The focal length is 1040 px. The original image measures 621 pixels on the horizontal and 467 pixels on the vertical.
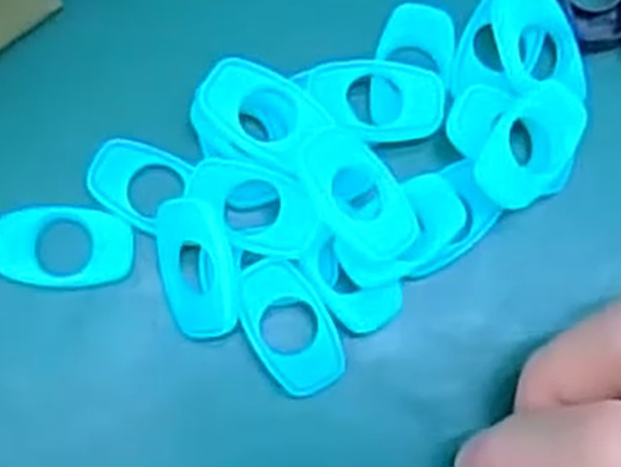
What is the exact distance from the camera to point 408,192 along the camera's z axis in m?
0.243

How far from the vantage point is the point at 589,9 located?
0.265 meters

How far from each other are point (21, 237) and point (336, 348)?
7.9cm

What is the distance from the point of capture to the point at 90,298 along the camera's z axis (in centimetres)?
24.1

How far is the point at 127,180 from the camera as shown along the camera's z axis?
0.247 metres

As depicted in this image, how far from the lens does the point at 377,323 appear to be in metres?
0.245

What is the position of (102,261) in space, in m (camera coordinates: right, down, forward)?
(-0.049, 0.007, 0.242)

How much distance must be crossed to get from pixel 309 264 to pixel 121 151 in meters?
0.053

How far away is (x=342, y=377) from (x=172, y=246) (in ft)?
0.163

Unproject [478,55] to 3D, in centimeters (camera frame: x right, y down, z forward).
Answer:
(4.0, -4.3, 26.0)

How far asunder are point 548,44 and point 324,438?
11.1 centimetres

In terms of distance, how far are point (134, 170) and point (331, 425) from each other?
0.250ft

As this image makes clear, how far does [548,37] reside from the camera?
0.864 feet

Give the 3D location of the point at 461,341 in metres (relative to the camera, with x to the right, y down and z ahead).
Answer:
(0.035, 0.025, 0.246)

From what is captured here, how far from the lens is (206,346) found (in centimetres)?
24.1

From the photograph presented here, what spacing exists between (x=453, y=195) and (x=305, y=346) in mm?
50

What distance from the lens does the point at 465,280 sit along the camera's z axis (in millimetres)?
252

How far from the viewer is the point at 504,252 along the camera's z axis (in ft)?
0.835
